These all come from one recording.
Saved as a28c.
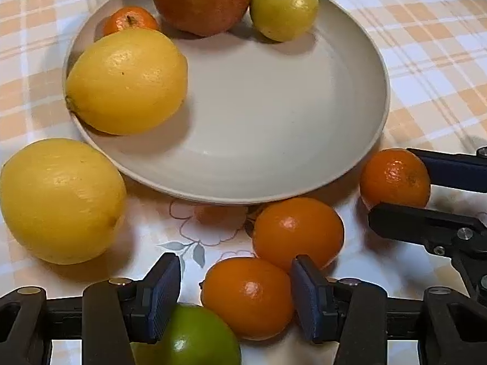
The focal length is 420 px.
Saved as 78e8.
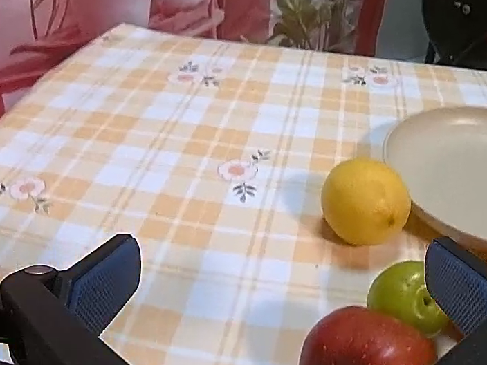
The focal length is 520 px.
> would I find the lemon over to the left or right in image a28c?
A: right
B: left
B
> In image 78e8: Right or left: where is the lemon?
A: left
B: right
B
